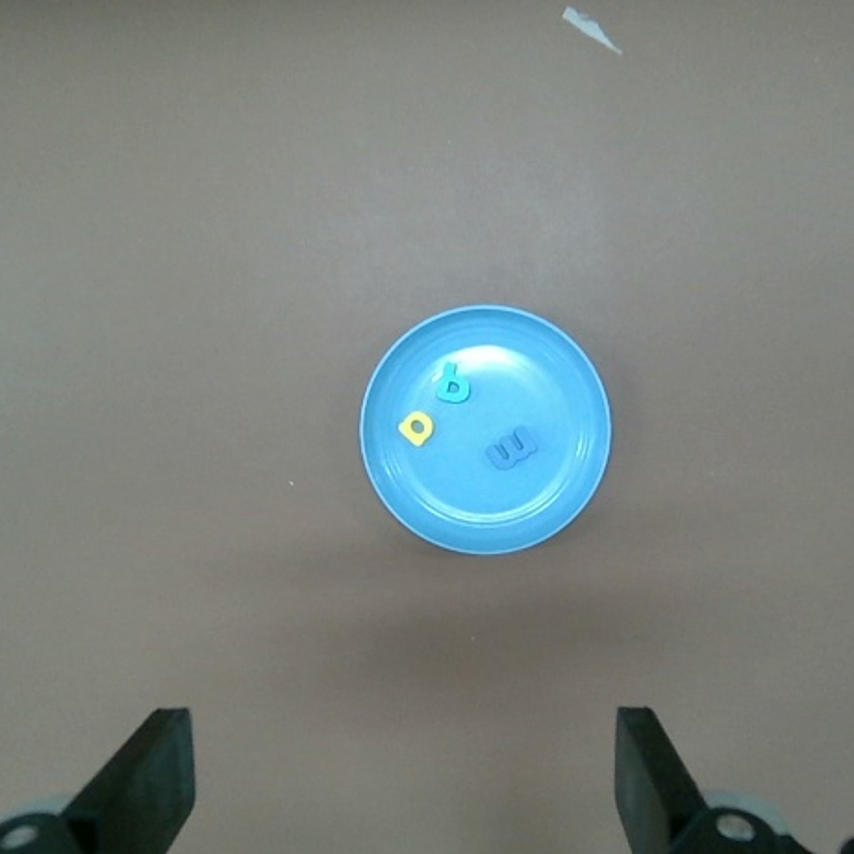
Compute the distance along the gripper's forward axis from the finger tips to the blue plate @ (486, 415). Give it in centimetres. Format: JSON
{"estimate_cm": 42.3}

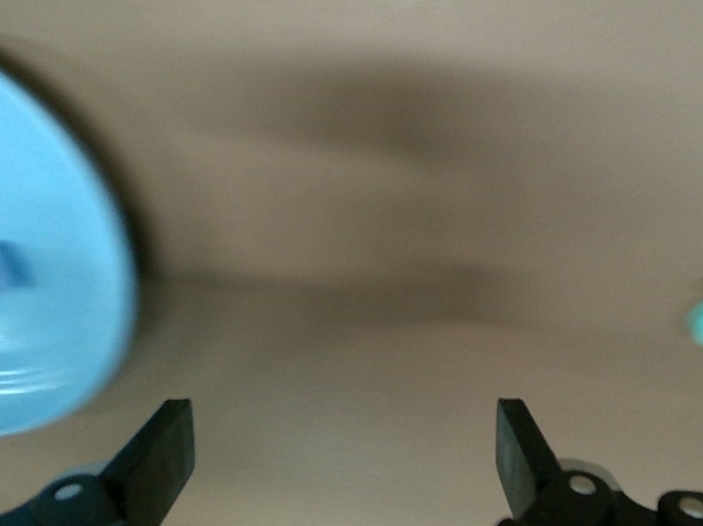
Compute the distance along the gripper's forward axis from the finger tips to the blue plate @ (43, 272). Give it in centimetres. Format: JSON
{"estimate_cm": 7.4}

